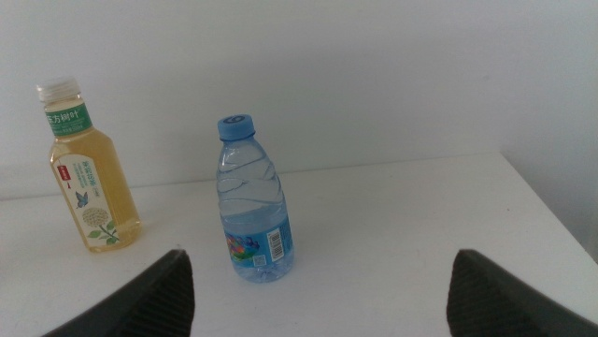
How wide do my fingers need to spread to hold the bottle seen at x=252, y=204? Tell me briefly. 60 mm wide.
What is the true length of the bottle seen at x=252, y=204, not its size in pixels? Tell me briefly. It's 166 mm long.
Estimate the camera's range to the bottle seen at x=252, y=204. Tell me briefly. Estimated at 383 mm.
